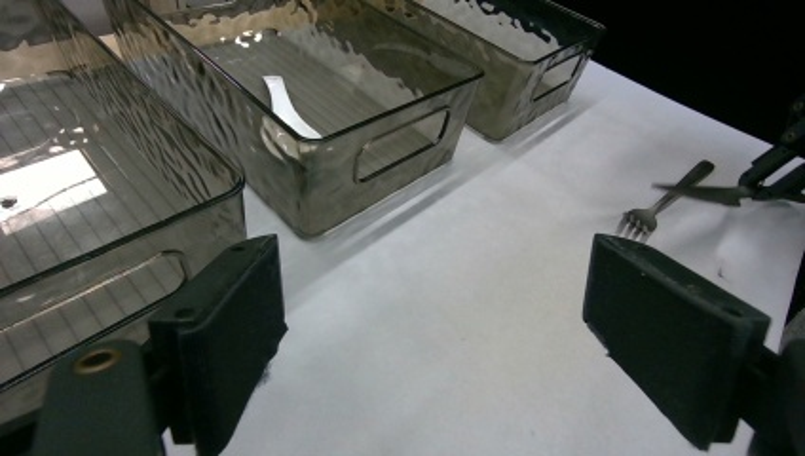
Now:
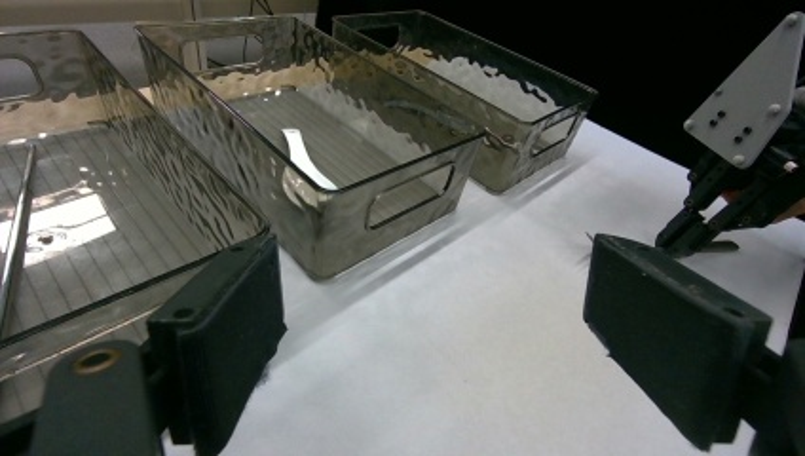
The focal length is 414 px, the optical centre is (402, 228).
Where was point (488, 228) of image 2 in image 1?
[487, 179]
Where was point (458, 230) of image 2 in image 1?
[454, 182]
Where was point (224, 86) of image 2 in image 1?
[198, 30]
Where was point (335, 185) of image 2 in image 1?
[318, 134]
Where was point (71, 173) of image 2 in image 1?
[32, 130]
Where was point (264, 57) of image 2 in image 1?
out of view
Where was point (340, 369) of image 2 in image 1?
[332, 330]
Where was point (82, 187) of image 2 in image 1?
[49, 145]
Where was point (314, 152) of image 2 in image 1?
[298, 101]
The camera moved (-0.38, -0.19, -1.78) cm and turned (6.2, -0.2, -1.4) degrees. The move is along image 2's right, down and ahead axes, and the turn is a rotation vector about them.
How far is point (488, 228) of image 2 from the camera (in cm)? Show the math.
In image 1: (487, 179)
Lens distortion: small
Corrected for the turn = (487, 179) rotated by (-6.2, 0.2, 1.4) degrees = (489, 226)
Shift in y = 226 - 228 = -2 px, too small to triangulate
Depth by eye ~ 34.7 cm
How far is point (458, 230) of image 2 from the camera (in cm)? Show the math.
In image 1: (454, 182)
Lens distortion: small
Corrected for the turn = (454, 182) rotated by (-6.2, 0.2, 1.4) degrees = (456, 228)
Shift in x = 456 - 458 = -2 px, too small to triangulate
Depth by eye ~ 33.8 cm
